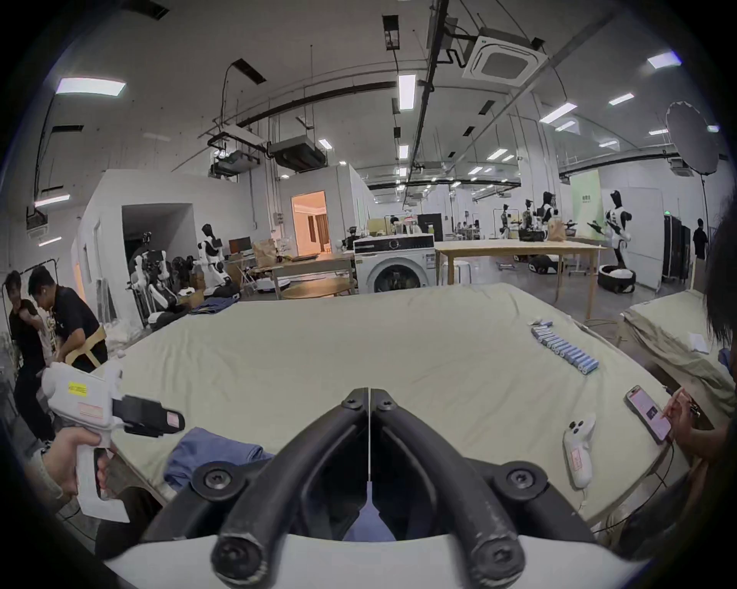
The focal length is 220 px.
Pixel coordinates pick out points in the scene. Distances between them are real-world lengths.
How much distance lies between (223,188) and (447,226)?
7429mm

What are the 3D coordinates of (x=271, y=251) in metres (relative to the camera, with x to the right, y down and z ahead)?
(-0.855, -0.384, 1.781)

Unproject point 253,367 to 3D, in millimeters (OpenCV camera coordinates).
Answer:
(-331, 209, 548)

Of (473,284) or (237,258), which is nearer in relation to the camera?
(473,284)

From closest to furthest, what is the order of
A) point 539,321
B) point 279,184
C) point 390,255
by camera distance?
1. point 539,321
2. point 390,255
3. point 279,184

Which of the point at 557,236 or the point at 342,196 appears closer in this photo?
the point at 557,236

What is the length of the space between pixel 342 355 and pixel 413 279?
112.3cm

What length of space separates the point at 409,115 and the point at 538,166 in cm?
467.3

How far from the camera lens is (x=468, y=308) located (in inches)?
31.87

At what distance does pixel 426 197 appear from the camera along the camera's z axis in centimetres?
744.1

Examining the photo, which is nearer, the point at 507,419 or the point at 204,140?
the point at 507,419

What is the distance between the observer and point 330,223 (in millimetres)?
6319

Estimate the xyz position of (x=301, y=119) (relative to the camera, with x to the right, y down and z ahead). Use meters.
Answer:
(-2.220, -5.831, 5.515)

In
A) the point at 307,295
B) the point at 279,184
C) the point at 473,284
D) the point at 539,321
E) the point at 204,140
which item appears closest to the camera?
the point at 539,321

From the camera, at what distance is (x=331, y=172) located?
586.0 centimetres

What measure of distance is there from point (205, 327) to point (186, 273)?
13.505ft

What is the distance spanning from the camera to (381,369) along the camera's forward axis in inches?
20.16

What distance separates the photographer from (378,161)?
773.0 cm

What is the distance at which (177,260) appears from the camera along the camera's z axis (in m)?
3.647

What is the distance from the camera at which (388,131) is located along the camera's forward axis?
707.6cm

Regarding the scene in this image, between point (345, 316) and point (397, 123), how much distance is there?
8.707 meters

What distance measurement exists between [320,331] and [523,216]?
566.2 centimetres

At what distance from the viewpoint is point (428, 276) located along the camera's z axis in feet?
5.072
